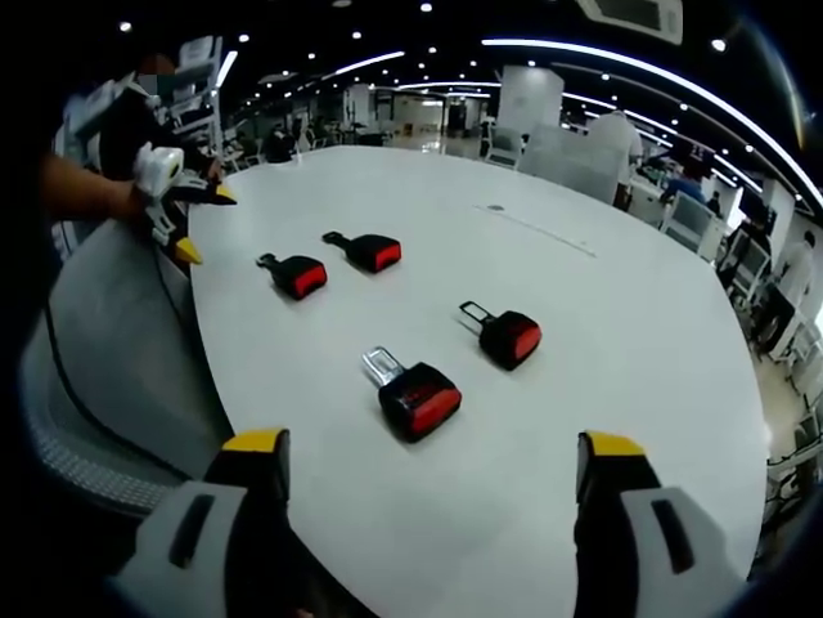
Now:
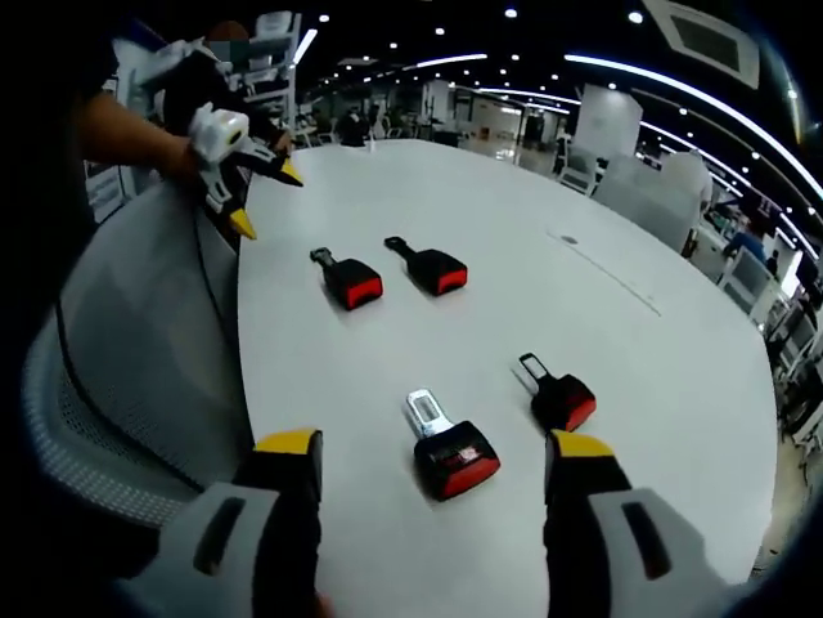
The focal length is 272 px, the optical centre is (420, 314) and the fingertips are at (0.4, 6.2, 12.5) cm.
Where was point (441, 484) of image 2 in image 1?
[408, 420]
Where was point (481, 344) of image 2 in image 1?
[422, 302]
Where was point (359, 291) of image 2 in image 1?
[306, 280]
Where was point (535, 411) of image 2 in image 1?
[484, 347]
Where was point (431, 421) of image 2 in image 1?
[389, 372]
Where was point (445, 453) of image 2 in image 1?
[407, 393]
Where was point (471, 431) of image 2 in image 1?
[427, 371]
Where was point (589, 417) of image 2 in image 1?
[538, 346]
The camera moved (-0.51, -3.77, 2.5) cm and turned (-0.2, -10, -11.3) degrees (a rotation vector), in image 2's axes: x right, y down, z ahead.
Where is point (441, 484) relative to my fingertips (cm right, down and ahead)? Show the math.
In image 1: (408, 420)
Lens distortion: too large to triangulate
Estimated depth ≈ 15.1 cm
Right of the camera ≈ 1.4 cm
Down from the camera ≈ 11.0 cm
From the fingertips = (right, down, depth) − fingertips = (1.4, 11.0, 15.1) − (0.4, 6.2, 12.5) = (1.0, 4.8, 2.6) cm
Would the fingertips close on that exact spot? no
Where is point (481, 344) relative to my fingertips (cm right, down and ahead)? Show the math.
In image 1: (422, 302)
Lens distortion: small
Without the rotation = (422, 302) rotated by (0.2, 10, 11.3) degrees = (472, 306)
Parallax in y = 306 − 344 = -38 px
Pixels from centre = 306 − 314 = -8 px
Depth = (focal length × move down − pixels from centre × move ahead) ÷ parallax = (272 × (-3.77) − (-8) × 2.5) ÷ (-38) = (-1025.44 − (-20)) ÷ (-38) = -1005.44 ÷ (-38) = 26.5 cm
Right of the camera = (x − centre x) × depth ÷ focal length = (481 − 420) × 26.5 ÷ 272 = 5.9 cm
Down from the camera = (y − centre y) × depth ÷ focal length = (344 − 314) × 26.5 ÷ 272 = 2.9 cm
From the fingertips = (right, down, depth) − fingertips = (5.9, 2.9, 26.5) − (0.4, 6.2, 12.5) = (5.5, -3.3, 14.0) cm
Would the fingertips close on that exact spot? no
